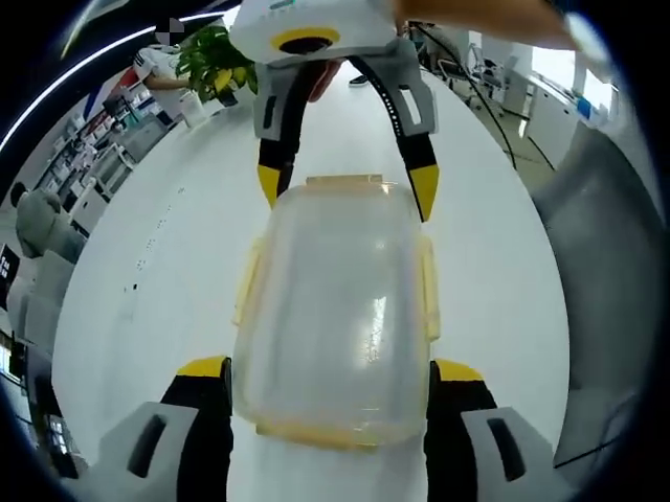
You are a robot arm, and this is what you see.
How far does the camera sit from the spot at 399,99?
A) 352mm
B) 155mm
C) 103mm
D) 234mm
C)
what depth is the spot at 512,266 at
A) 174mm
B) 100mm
A)
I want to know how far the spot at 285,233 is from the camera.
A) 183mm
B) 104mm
A)
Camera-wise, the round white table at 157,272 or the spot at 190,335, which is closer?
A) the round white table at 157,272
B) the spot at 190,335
B)
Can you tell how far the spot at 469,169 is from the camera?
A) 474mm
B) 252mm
B)
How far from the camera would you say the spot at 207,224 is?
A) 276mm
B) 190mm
A)
